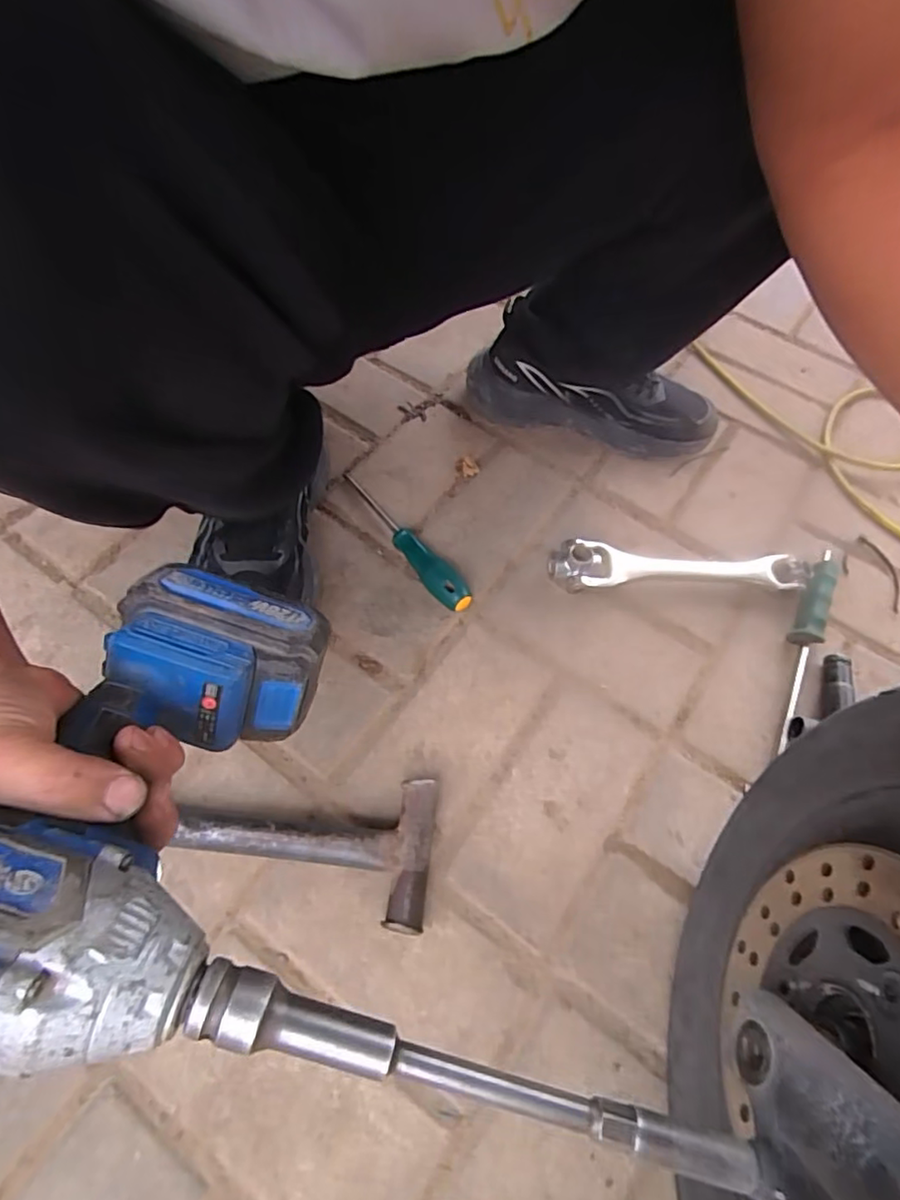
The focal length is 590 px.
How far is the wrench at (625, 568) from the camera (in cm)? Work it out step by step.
Opposite edges: (548, 563), (809, 565)
Physical span across the line of sight: about 24.7 cm
Span in pixels = sqrt((809 - 548)^2 + (565 - 563)^2) = 261 px
Distance = focal length * physical span / span in pixels = 590 * 24.7 / 261 = 55.8 cm
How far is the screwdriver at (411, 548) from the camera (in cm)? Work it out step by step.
Opposite edges: (346, 473), (461, 612)
Physical span across the line of sight: about 17.1 cm
Span in pixels = sqrt((461 - 346)^2 + (612 - 473)^2) = 180 px
Distance = focal length * physical span / span in pixels = 590 * 17.1 / 180 = 56.0 cm
